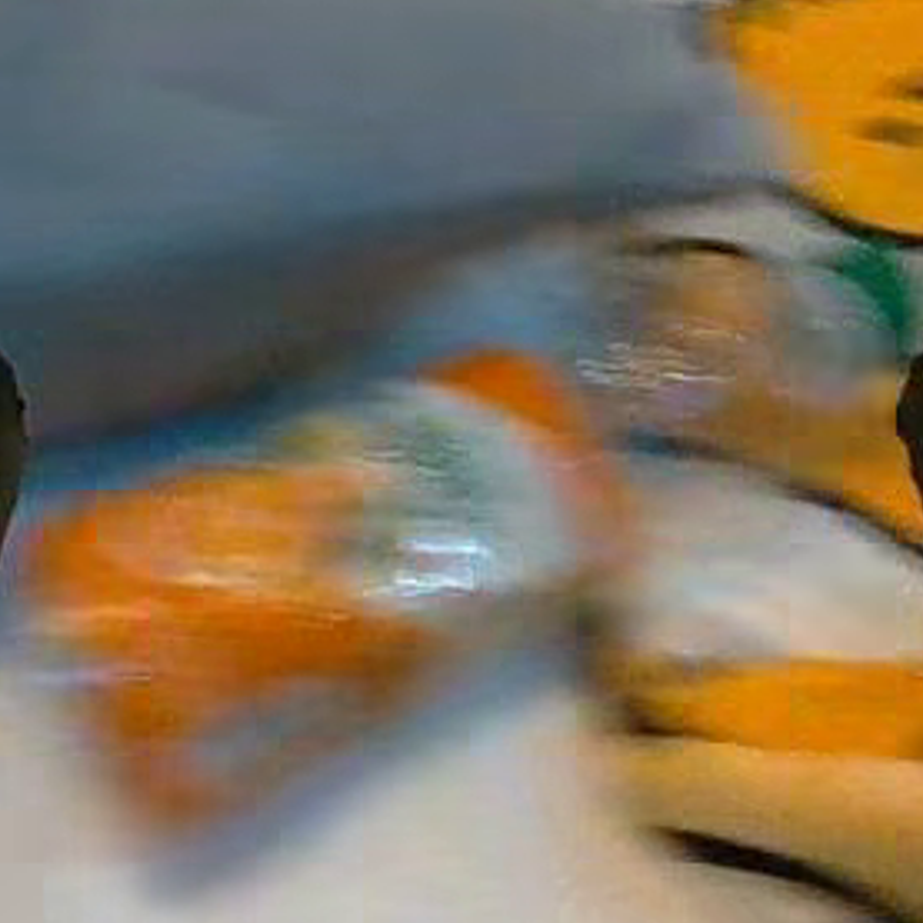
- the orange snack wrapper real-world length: 90 millimetres
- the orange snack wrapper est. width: 46 millimetres
